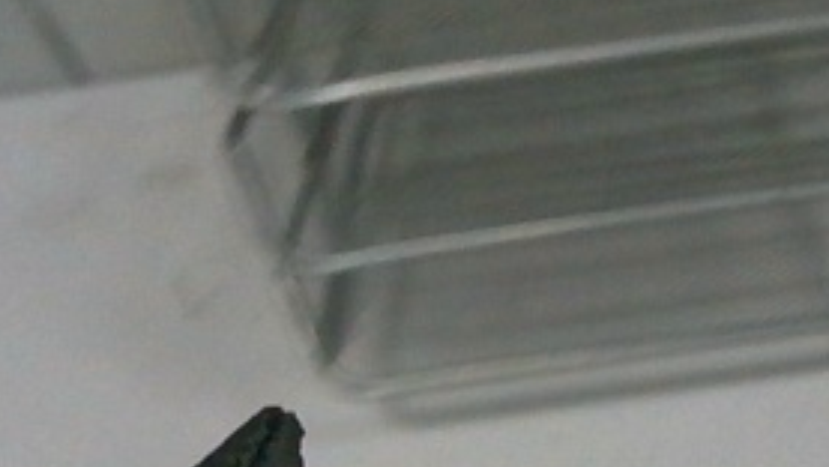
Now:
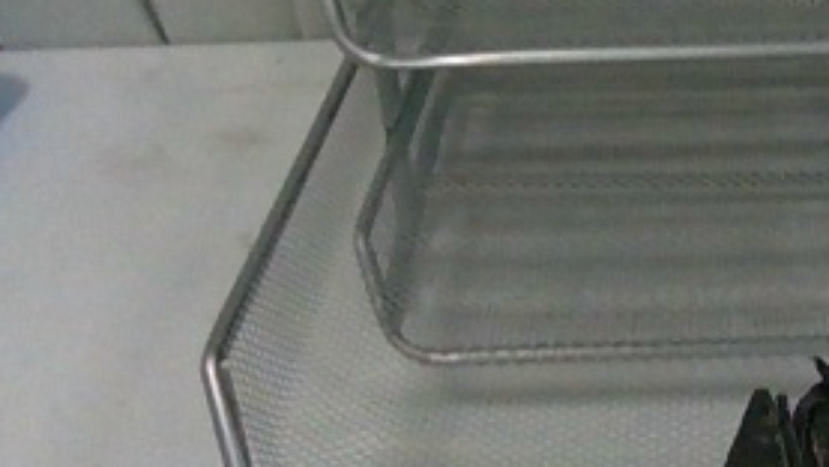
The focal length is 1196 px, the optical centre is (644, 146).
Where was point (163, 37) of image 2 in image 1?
[79, 76]
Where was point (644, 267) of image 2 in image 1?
[586, 265]
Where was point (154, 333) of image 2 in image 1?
[92, 392]
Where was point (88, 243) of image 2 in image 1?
[18, 304]
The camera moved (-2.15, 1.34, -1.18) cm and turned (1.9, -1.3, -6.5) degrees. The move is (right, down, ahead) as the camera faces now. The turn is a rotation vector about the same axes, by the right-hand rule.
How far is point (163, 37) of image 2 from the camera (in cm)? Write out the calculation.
In image 1: (79, 76)
Lens distortion: small
Corrected for the turn = (79, 76) rotated by (-1.9, 1.3, 6.5) degrees = (122, 55)
Parallax in x = 122 − 163 = -41 px
Pixels from centre = 122 − 644 = -522 px
Depth = (focal length × move right − pixels from centre × move ahead) ÷ parallax = (1196 × (-2.15) − (-522) × (-1.18)) ÷ (-41) = (-2571.4 − 615.96) ÷ (-41) = -3187.36 ÷ (-41) = 77.7 cm
